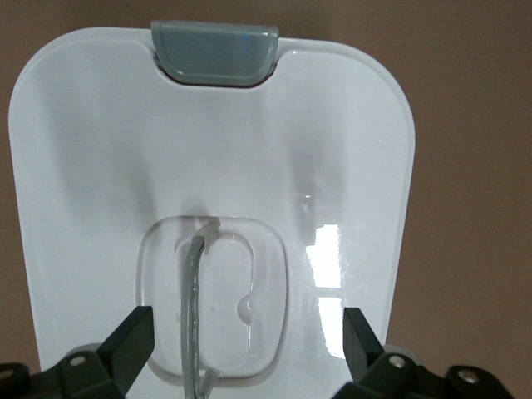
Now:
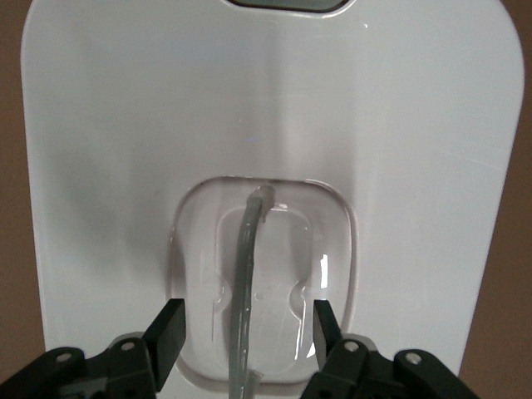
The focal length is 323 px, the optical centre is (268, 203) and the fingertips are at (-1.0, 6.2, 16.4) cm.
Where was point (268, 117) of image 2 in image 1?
[211, 170]
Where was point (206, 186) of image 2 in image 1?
[165, 223]
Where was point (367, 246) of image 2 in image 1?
[297, 267]
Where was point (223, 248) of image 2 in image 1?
[180, 271]
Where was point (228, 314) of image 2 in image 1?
[182, 325]
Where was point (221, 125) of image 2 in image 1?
[174, 176]
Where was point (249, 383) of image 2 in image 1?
[207, 378]
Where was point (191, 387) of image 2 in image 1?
[161, 383]
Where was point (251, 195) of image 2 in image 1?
[196, 233]
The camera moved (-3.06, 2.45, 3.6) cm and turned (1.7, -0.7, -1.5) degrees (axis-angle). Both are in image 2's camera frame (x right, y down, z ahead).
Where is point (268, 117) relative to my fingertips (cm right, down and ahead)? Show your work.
Match in image 1: (211, 170)
Lens distortion: small
Corrected for the turn = (211, 170) rotated by (-1.7, 0.7, 1.5) degrees = (216, 178)
Disparity in y = 178 - 117 = 61 px
Pixels from centre = 178 - 203 = -25 px
Depth = (focal length * move down - pixels from centre * move ahead) / disparity = (323 * 2.45 - (-25) * 3.6) / 61 = (791.35 - (-90)) / 61 = 881.35 / 61 = 14.4 cm
Right of the camera = (x - centre x) * depth / focal length = (268 - 268) * 14.4 / 323 = 0.0 cm
Down from the camera = (y - centre y) * depth / focal length = (117 - 203) * 14.4 / 323 = -3.8 cm
Offset = (right, down, depth) - fingertips = (0.0, -3.8, 14.4) - (-1.0, 6.2, 16.4) = (1.0, -10.0, -2.0) cm
Between the fingers? no
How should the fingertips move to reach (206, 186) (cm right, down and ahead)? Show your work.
Match in image 1: (165, 223)
Lens distortion: small
Corrected for the turn = (165, 223) rotated by (-1.7, 0.7, 1.5) degrees = (169, 230)
Disparity in y = 230 - 186 = 44 px
Pixels from centre = 230 - 203 = 27 px
Depth = (focal length * move down - pixels from centre * move ahead) / disparity = (323 * 2.45 - 27 * 3.6) / 44 = (791.35 - 97.2) / 44 = 694.15 / 44 = 15.8 cm
Right of the camera = (x - centre x) * depth / focal length = (206 - 268) * 15.8 / 323 = -3.0 cm
Down from the camera = (y - centre y) * depth / focal length = (186 - 203) * 15.8 / 323 = -0.8 cm
Offset = (right, down, depth) - fingertips = (-3.0, -0.8, 15.8) - (-1.0, 6.2, 16.4) = (-2.0, -7.0, -0.6) cm
Between the fingers? no
